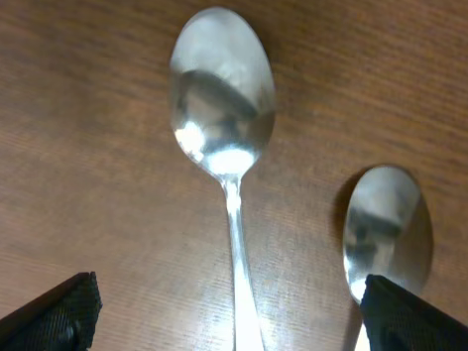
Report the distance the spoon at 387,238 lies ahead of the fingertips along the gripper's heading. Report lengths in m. around 0.054 m
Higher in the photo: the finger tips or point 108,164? point 108,164
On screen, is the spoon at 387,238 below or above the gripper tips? above
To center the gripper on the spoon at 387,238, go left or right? right
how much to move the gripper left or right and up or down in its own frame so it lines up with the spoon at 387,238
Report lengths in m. 0.076 m right / 0.021 m down
